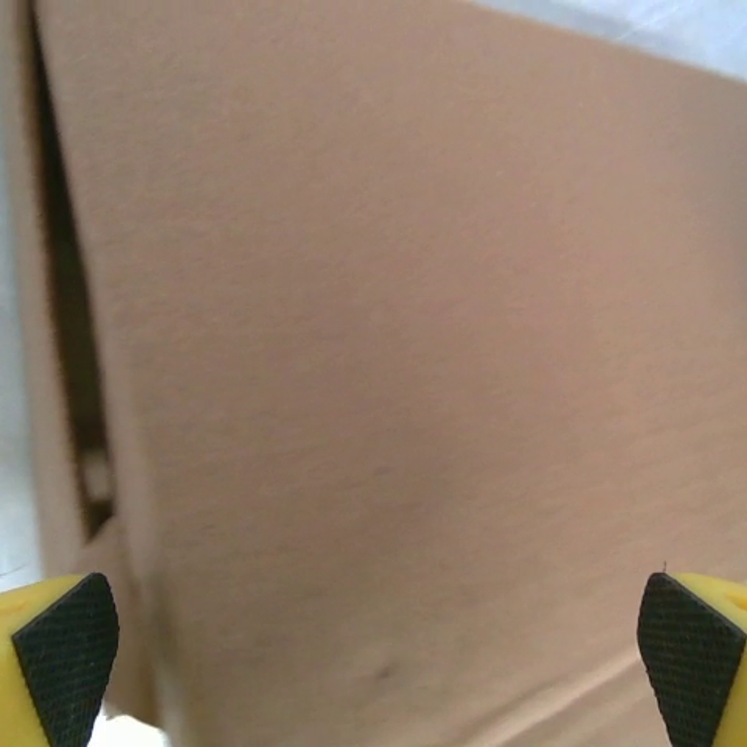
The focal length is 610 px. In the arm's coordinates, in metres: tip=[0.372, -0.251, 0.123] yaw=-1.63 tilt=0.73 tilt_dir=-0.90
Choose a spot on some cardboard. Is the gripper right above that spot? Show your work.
Cardboard: at (475, 318)
Going straight down, the gripper lands at: (259, 544)
Error right in the picture ≈ 0.067 m
Error up in the picture ≈ 0.052 m
Picture right, in the arm's axes = (cos(yaw), sin(yaw)) = (cos(-1.63), sin(-1.63)) = (-0.059, -0.998)
Picture up, in the arm's axes = (-sin(yaw), cos(yaw)) = (0.998, -0.059)
Move = error right × picture right + error up × picture up = 0.067 × (-0.059, -0.998) + 0.052 × (0.998, -0.059) = (0.048, -0.070) m
Goal = tip + move = (0.372, -0.251) + (0.048, -0.070) = (0.420, -0.321) m
Length of the move = √(0.048² + (-0.070)²) = 0.085 m
Lined up (within 0.02 m)? 0.085 ≥ 0.02, so no
